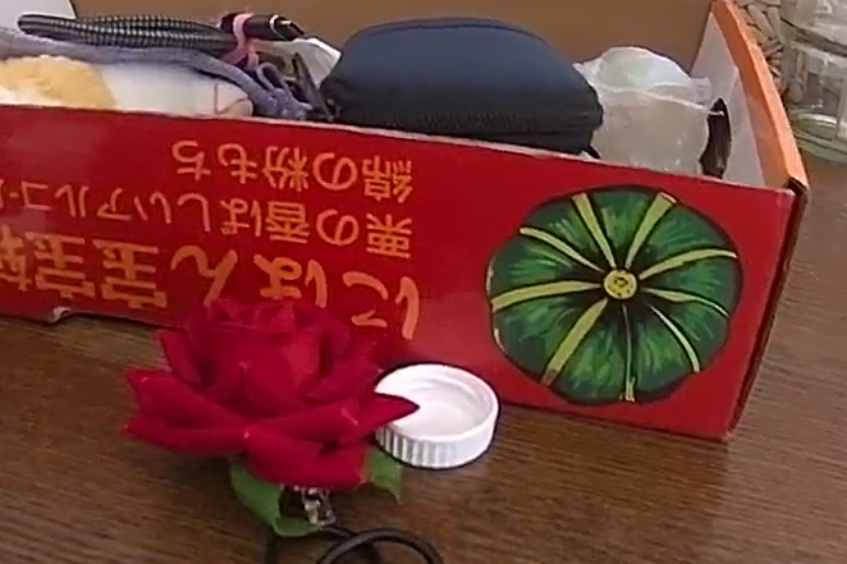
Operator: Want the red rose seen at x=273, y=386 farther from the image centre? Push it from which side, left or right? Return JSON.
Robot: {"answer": "right"}
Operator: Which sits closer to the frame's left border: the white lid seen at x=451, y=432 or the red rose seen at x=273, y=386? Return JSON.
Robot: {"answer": "the red rose"}
